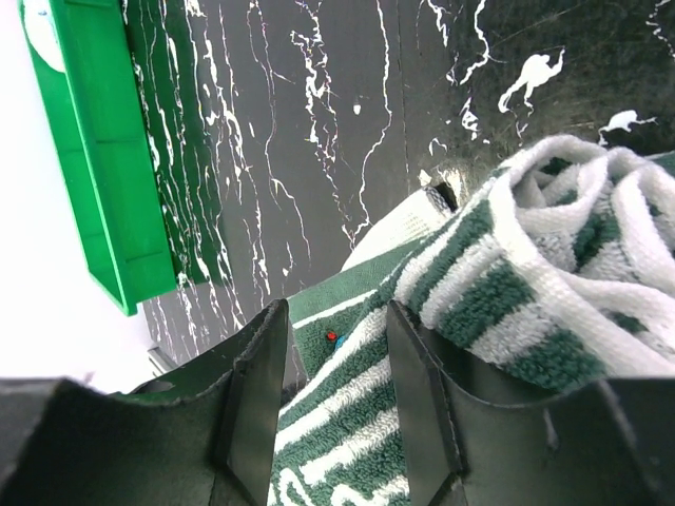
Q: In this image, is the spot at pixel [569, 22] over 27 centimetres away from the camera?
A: no
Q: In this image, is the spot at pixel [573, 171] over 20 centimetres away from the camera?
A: no
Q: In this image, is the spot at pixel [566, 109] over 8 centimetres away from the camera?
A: yes
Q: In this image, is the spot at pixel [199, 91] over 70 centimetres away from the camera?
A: no
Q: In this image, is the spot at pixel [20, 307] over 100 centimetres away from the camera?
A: no
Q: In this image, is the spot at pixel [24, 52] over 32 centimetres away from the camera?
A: yes
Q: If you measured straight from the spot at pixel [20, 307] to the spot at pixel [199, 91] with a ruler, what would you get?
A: 51.1 centimetres
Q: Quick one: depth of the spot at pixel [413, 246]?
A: 16.7 centimetres
